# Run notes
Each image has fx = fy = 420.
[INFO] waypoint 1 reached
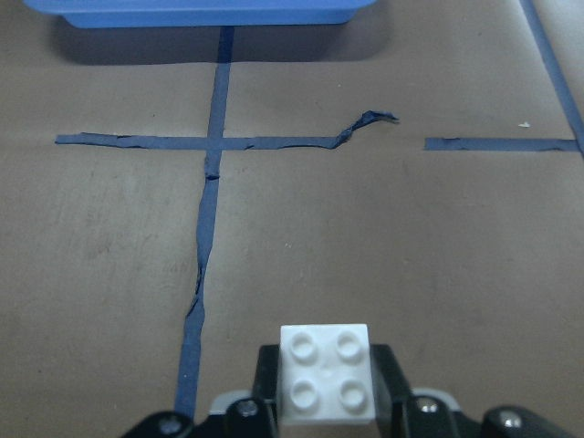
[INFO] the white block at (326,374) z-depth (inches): 6
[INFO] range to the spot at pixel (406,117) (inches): 11
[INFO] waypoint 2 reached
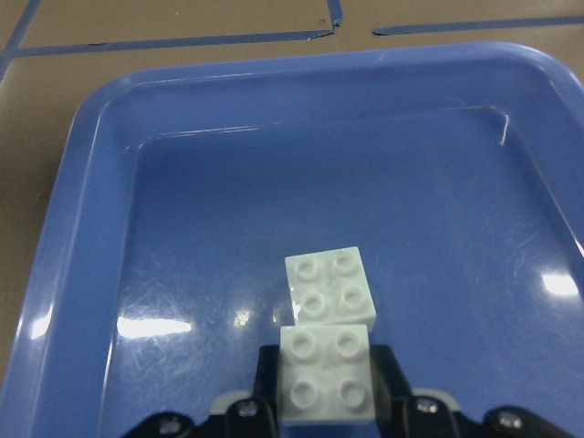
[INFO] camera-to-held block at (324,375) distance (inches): 6
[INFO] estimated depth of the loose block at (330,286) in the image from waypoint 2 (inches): 7
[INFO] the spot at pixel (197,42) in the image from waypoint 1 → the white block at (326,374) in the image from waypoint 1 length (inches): 10
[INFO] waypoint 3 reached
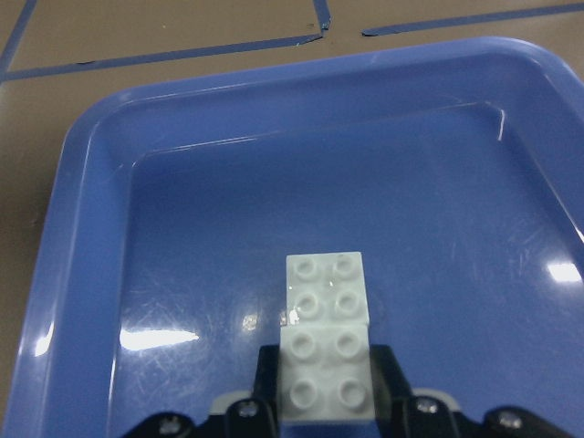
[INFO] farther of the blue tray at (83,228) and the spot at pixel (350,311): blue tray at (83,228)
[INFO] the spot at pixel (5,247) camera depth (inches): 9
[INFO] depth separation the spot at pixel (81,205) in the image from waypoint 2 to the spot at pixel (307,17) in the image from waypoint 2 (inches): 5
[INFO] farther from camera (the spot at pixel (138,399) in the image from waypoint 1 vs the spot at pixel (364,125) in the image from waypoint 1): spot at pixel (364,125) in the image from waypoint 1
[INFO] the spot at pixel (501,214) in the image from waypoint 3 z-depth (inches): 8
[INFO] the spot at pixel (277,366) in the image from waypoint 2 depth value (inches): 6
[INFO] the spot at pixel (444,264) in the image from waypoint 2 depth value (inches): 8
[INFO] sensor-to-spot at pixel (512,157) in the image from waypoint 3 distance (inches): 9
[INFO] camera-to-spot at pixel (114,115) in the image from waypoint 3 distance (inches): 9
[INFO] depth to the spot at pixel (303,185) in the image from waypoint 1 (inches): 10
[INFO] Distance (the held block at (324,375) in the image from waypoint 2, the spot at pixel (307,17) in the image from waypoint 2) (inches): 11
